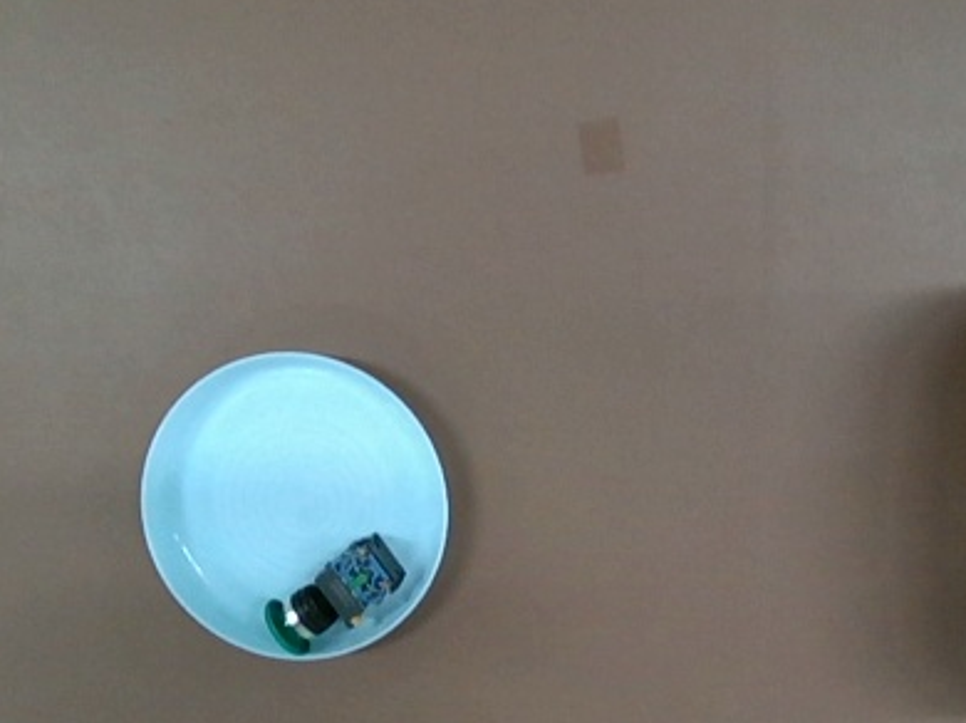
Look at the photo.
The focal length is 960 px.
Is the blue dish located at 243,484 narrow enough to fit between fingers that open to 10 centimetres? Yes or no? no
Left or right: in which direction does the blue dish located at 243,484 need to move to be horizontally centred, with the camera kept still? right
So if the blue dish located at 243,484 were to go to where the green knob located at 350,588 is, what's that move in the camera's left/right, up/down and forward/back? Report lengths in centimeters. 7.1 centimetres to the right / 5.9 centimetres down / 2.6 centimetres back
